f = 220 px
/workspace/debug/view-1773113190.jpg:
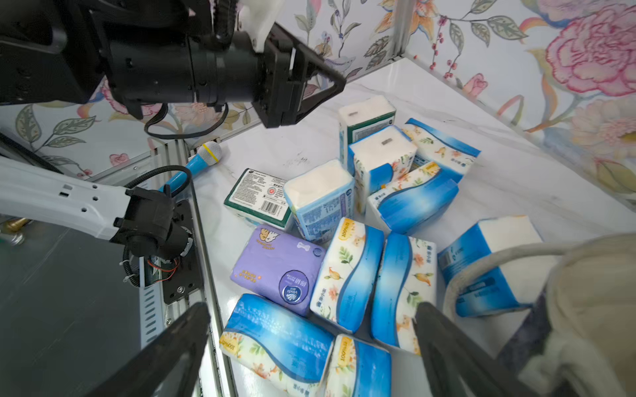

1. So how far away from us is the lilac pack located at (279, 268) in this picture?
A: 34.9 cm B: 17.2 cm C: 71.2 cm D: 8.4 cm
A
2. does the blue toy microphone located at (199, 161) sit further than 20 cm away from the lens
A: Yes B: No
A
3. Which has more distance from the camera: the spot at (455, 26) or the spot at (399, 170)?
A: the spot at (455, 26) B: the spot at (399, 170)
A
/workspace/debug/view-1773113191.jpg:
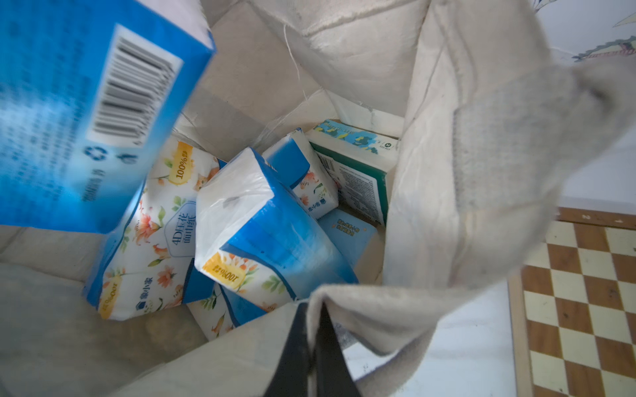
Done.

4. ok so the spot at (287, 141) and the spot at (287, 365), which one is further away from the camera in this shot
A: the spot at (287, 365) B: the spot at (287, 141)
B
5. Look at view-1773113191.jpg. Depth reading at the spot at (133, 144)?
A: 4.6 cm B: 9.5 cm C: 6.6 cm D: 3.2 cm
B
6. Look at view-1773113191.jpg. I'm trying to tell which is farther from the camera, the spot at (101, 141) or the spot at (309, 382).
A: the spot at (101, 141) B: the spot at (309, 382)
A
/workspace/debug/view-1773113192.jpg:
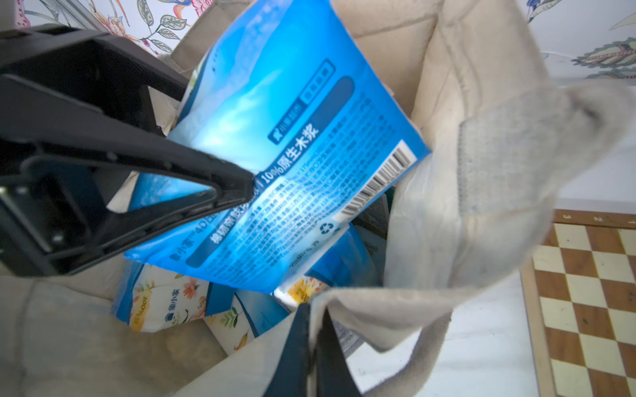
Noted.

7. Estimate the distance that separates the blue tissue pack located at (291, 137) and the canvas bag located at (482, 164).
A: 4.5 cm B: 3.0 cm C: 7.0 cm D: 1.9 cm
C
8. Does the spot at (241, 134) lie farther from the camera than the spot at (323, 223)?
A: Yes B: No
B
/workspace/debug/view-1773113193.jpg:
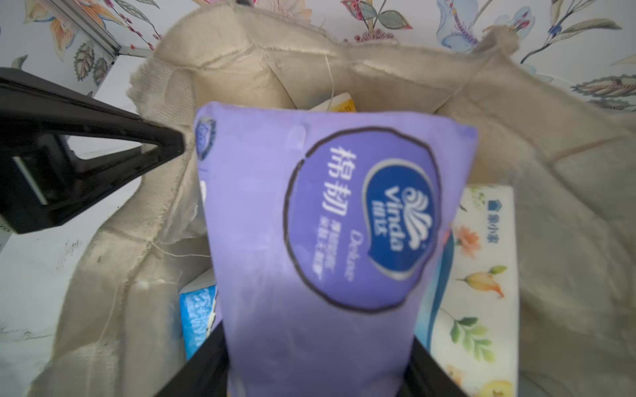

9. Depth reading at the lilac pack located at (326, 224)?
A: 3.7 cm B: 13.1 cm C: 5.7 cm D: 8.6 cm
C
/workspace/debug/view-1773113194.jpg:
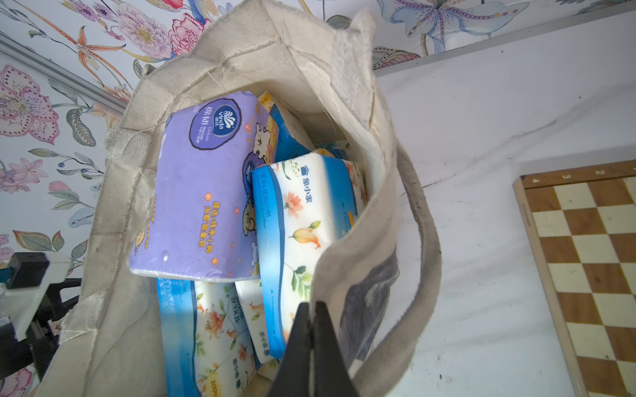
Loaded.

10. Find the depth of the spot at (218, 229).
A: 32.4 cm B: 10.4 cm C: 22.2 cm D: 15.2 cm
D
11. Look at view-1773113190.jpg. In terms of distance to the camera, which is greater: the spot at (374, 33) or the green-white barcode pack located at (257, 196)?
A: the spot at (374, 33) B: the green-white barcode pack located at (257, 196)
A
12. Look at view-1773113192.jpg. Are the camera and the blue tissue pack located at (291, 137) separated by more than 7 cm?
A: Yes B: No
A
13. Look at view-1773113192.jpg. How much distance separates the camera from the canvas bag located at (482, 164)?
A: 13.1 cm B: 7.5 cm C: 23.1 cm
B
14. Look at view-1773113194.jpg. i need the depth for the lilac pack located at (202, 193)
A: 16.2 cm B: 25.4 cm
A
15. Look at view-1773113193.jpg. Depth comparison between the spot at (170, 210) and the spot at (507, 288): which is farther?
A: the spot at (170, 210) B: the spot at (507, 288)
A
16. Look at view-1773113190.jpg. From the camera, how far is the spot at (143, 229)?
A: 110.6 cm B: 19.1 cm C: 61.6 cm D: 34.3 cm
D
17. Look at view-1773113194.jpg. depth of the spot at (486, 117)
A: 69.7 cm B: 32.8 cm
B
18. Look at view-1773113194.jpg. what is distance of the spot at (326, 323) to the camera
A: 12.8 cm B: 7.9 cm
B
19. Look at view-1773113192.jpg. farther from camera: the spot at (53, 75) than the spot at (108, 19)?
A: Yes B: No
B
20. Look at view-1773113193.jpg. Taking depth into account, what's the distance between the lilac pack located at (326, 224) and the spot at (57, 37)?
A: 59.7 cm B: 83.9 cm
B
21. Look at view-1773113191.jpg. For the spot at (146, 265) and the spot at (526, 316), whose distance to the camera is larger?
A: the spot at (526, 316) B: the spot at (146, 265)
A
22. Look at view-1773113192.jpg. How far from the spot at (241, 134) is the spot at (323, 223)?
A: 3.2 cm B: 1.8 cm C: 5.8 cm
C
